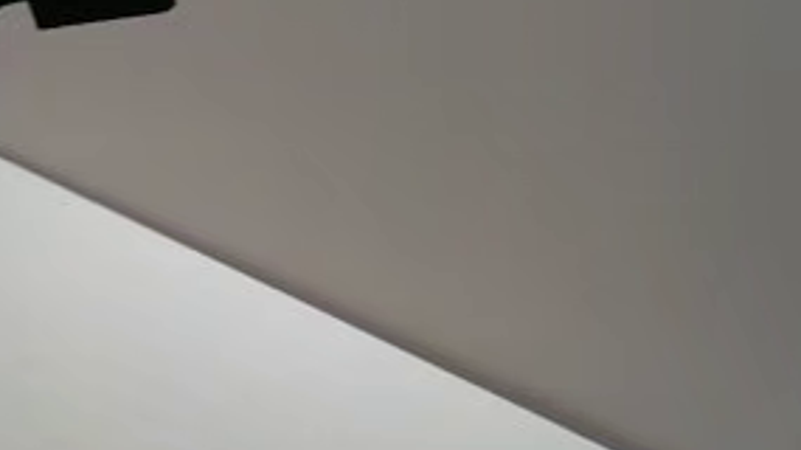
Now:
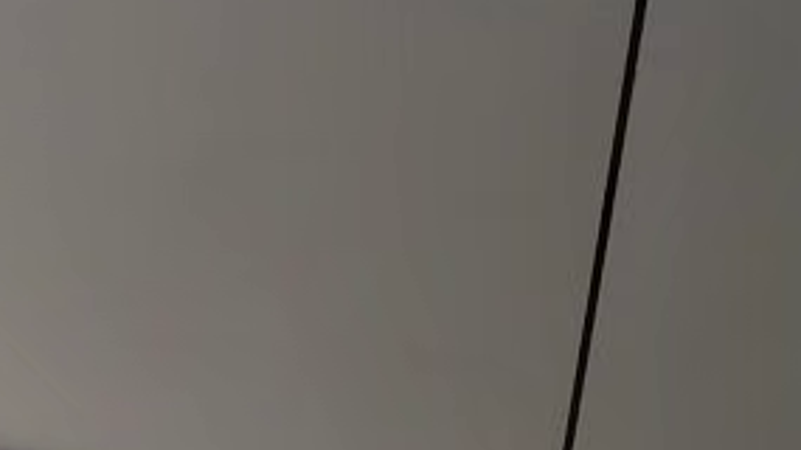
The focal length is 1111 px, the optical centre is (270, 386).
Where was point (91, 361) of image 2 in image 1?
[680, 322]
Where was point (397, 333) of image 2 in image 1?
out of view
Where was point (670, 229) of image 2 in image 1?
out of view
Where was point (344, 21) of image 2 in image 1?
out of view
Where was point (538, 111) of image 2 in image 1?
out of view
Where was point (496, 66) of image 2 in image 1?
out of view
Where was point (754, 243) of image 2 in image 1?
out of view
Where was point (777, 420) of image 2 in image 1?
out of view
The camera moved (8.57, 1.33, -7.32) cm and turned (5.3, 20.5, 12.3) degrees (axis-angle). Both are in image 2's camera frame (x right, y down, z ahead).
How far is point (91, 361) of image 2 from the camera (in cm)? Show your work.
In image 1: (680, 322)
Lens distortion: small
With the camera's turn undone = (680, 322) rotated by (-5.3, -20.5, -12.3) degrees = (257, 387)
Disparity in x = 257 - 91 = 166 px
Pixels from centre = 257 - 270 = -13 px
Depth = (focal length × move right - pixels from centre × move ahead) / disparity = (1111 × 8.57 - (-13) × (-7.32)) / 166 = (9521.27 - 95.16) / 166 = 9426.11 / 166 = 56.8 cm
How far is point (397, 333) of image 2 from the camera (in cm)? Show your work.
In image 1: out of view, so can't triangulate
Depth ≈ 50.2 cm
